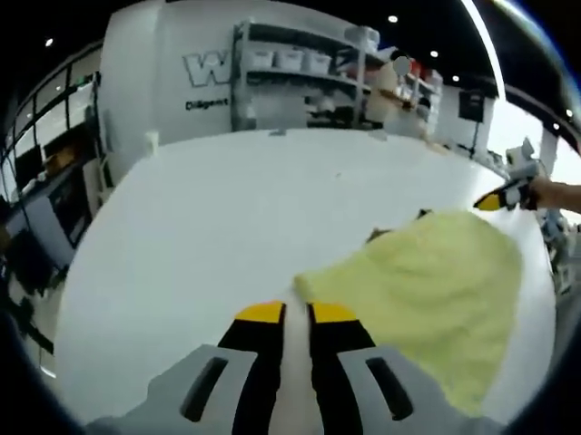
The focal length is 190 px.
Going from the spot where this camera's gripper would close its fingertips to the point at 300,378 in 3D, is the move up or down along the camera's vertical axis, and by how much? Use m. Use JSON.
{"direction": "down", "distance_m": 0.054}

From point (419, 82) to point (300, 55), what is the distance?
8.691ft

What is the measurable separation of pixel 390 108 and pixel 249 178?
1595 millimetres

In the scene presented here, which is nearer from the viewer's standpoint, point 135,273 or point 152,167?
point 135,273

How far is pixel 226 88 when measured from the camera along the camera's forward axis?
6.180ft

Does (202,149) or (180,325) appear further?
(202,149)

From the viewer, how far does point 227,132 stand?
2208mm

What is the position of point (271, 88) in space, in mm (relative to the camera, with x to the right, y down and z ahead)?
(-299, -1715, 2133)

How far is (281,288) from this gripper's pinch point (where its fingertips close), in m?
0.035

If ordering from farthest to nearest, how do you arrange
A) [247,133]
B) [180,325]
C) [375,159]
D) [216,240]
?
[247,133], [375,159], [216,240], [180,325]

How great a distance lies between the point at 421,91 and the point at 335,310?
15.106 ft

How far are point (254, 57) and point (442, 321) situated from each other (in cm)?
219.3

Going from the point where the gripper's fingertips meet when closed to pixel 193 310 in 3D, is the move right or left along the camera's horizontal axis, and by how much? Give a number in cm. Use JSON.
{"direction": "left", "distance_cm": 7.9}

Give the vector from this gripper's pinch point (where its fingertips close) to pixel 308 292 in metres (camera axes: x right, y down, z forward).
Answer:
(0.013, 0.008, 0.020)

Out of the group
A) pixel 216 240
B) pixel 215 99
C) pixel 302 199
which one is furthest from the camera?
pixel 215 99

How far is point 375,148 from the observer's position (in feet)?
2.191

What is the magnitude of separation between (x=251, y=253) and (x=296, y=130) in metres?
0.807

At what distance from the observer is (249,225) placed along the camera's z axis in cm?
22.7

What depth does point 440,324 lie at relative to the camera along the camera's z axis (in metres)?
0.108

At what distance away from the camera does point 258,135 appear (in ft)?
2.328

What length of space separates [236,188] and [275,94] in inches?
97.71

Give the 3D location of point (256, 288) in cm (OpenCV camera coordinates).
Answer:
(-3.2, 6.0, 15.5)

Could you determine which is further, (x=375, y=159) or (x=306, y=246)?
(x=375, y=159)

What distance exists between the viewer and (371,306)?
131mm

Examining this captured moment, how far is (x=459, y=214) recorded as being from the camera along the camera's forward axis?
0.867 ft

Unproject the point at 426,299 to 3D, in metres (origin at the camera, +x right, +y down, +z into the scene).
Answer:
(0.117, 0.073, 0.131)

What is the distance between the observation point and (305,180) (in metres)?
0.345
